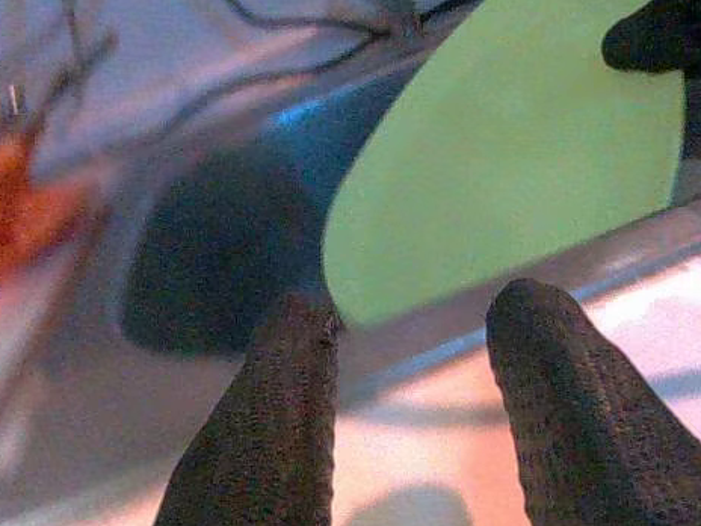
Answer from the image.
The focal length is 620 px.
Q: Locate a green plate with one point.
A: x=517, y=156
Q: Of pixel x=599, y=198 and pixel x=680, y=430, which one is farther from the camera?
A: I think pixel x=599, y=198.
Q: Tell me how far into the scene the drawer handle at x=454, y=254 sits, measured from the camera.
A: I can't spot any drawer handle.
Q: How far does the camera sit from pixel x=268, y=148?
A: About 49.2 cm from the camera.
